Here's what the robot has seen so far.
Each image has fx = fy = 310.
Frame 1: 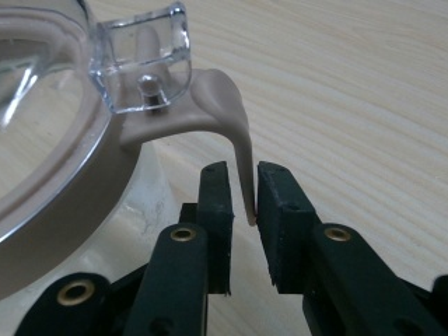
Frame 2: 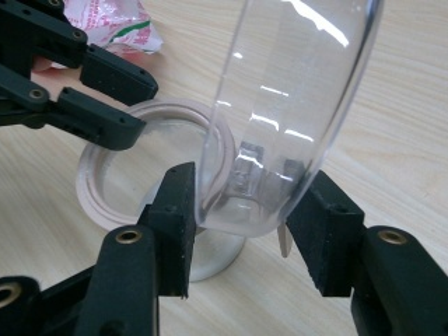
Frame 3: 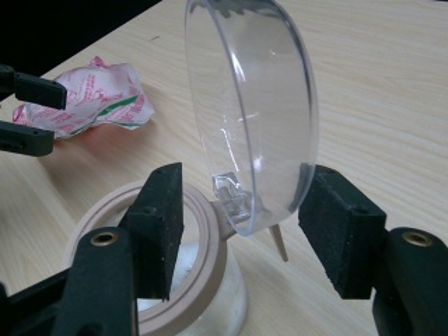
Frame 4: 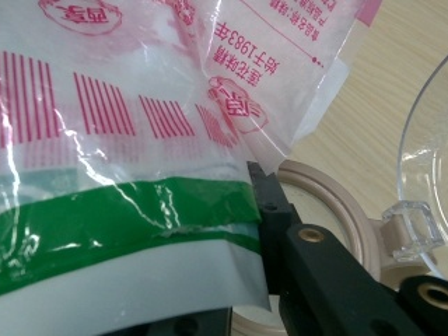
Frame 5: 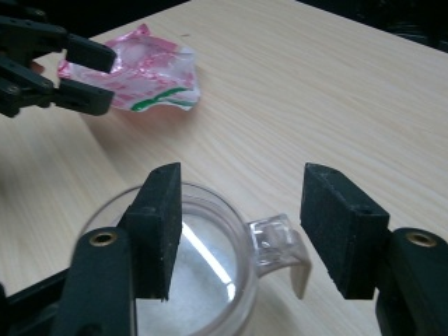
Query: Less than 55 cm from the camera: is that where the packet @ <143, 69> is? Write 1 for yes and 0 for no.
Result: 1
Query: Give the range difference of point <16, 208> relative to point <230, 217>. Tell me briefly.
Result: 12.1 cm.
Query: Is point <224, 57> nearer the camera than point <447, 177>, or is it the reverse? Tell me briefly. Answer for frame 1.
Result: Point <447, 177> is nearer.
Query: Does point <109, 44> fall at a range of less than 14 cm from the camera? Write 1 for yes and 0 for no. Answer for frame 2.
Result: 0
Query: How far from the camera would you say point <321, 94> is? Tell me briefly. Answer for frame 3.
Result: 31.8 cm.
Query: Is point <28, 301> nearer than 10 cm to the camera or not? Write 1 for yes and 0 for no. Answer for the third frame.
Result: 1
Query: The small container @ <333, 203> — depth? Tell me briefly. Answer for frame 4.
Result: 11.0 cm from the camera.
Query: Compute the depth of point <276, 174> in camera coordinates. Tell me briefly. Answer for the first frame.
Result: It's roughly 9.3 cm from the lens.
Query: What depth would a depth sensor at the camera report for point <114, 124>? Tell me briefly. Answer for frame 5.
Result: Roughly 34.1 cm.
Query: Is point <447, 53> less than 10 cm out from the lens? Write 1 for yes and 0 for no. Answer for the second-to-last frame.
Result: 0
